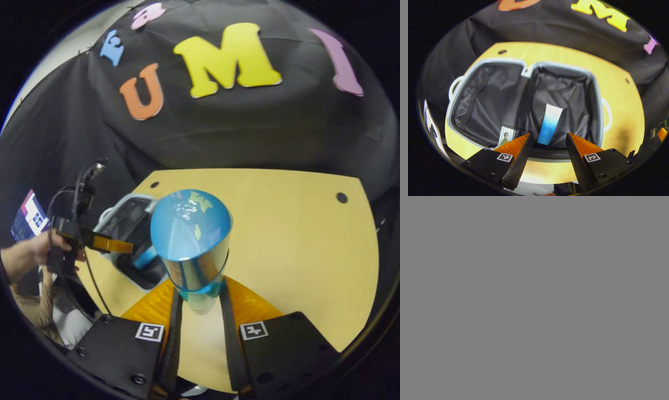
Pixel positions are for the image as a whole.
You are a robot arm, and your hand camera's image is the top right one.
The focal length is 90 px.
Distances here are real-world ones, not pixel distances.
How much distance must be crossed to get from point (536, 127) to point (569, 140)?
0.134 meters

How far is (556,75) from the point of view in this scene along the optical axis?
11.68 inches

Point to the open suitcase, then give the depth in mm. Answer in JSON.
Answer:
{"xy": [492, 89], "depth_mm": 238}

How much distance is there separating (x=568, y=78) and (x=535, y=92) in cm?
13.8

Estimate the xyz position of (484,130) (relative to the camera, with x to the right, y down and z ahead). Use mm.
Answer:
(-145, 92, 176)

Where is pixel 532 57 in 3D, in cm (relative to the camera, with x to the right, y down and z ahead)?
(-3.7, -21.7, 36.8)

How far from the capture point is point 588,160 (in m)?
0.048

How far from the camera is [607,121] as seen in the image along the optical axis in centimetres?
25.1

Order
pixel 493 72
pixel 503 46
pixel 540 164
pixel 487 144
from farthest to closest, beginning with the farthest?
pixel 503 46, pixel 493 72, pixel 540 164, pixel 487 144

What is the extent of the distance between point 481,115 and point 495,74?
0.160 m

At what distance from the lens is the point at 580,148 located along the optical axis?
0.079 metres

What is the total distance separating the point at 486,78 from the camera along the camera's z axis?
25.5 cm

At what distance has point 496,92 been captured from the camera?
0.234m

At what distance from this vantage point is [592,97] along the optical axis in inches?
9.58

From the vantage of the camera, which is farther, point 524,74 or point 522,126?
point 524,74

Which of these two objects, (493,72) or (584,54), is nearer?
(493,72)

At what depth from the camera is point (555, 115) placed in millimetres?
245

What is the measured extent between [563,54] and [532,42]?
0.215 meters
